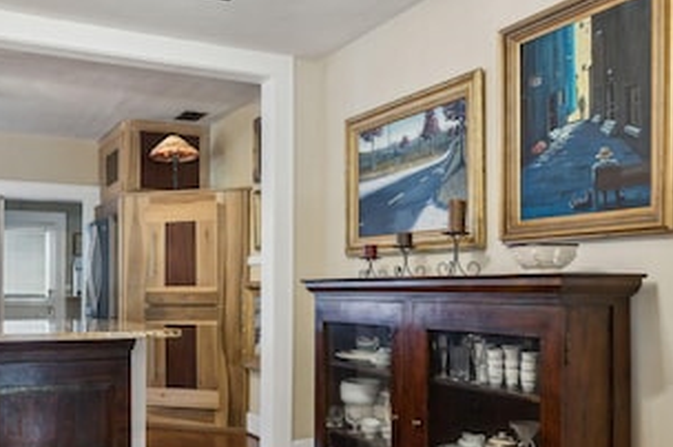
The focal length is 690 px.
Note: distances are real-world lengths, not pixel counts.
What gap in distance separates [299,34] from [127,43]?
979 mm

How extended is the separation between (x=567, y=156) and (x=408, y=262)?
43.4 inches

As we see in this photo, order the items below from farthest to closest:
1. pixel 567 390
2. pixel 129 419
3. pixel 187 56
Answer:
pixel 187 56, pixel 129 419, pixel 567 390

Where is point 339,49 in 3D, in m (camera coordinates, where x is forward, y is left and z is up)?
(4.43, 0.01, 1.04)

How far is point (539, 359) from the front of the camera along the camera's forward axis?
2479 mm

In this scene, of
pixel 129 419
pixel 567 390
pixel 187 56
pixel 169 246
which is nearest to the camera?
pixel 567 390

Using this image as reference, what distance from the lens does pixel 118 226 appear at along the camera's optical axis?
18.5ft

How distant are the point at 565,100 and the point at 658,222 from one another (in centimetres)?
64

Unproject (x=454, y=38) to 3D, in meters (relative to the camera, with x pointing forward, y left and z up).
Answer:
(3.57, -0.54, 0.86)

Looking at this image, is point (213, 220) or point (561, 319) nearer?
point (561, 319)

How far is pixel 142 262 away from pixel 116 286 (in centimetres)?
31

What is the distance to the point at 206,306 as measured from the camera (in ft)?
18.1

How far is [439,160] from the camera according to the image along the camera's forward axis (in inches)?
141

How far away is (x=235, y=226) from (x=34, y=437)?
277 cm

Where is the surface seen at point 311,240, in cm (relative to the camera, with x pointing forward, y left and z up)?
(444, 18, -11)

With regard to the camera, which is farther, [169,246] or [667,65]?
[169,246]

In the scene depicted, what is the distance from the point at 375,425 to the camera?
3.36m

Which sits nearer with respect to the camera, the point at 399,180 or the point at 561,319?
the point at 561,319

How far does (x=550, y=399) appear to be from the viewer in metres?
2.38

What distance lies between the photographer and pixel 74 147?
21.9ft

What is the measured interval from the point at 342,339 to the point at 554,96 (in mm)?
1488

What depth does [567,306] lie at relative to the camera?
2379 mm

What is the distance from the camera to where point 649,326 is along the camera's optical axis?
8.40 ft
